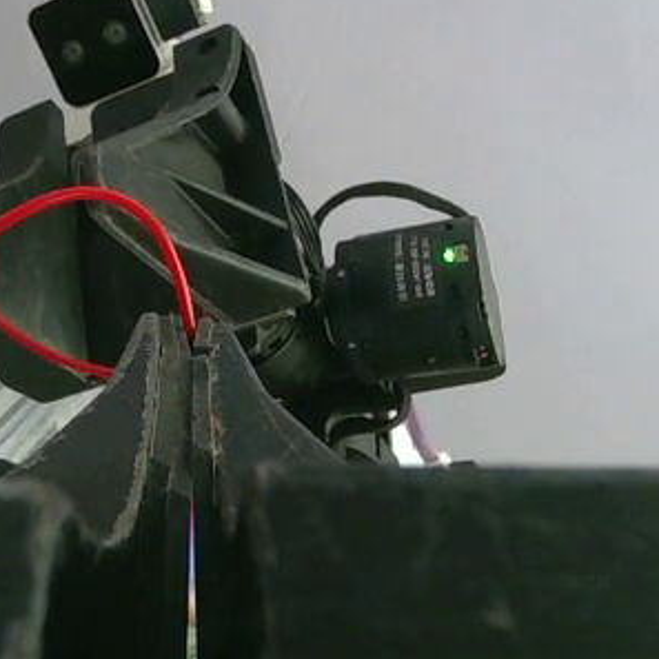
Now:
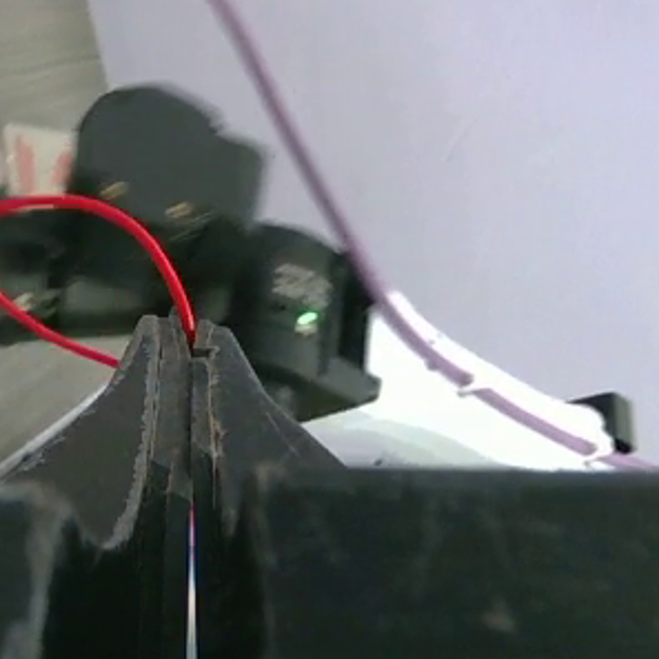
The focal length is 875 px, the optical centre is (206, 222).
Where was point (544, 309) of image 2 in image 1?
hidden
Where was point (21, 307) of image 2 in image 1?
moved
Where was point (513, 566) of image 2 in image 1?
on the gripper
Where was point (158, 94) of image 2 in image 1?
moved
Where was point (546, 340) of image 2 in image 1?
hidden
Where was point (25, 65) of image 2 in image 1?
out of view
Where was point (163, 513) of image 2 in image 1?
on the gripper
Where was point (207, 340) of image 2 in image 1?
on the gripper
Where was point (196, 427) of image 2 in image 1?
on the gripper
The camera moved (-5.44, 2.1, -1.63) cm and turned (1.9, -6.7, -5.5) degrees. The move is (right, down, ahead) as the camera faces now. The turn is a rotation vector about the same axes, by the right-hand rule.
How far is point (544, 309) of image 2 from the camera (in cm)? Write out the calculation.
Same point in image 1: hidden, so can't triangulate
Estimated depth ≈ 78.8 cm
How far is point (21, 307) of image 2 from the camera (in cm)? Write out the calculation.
Same point in image 1: it moved, so can't triangulate
Estimated depth ≈ 33.0 cm
